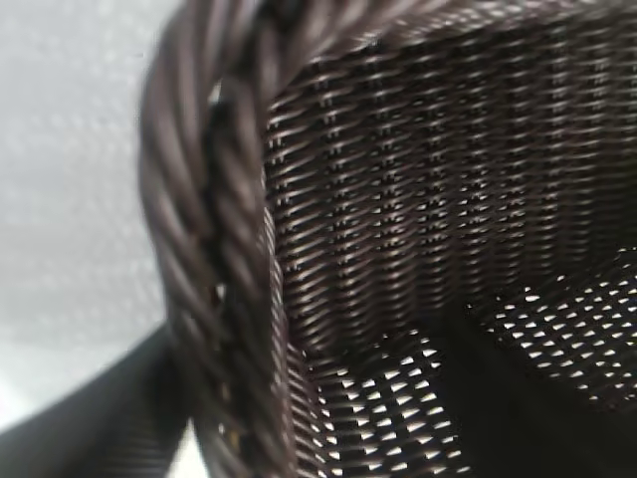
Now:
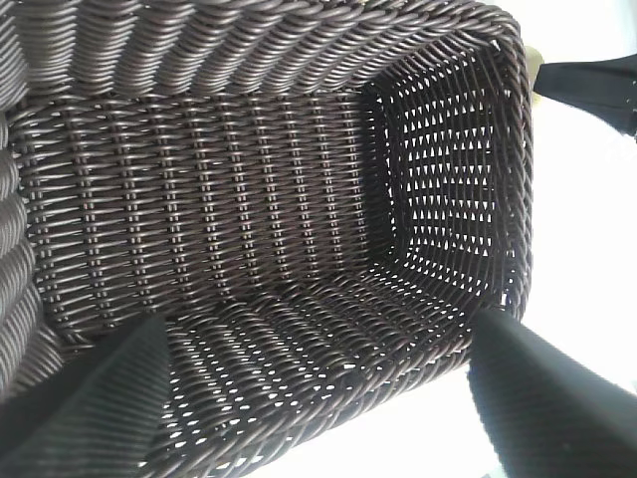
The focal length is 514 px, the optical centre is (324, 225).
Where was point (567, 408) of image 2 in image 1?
on the gripper
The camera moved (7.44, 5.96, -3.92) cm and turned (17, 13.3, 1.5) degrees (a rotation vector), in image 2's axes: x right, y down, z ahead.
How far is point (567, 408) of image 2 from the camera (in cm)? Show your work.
In image 1: it moves with the camera, so can't triangulate
Depth by eye ≈ 7.9 cm
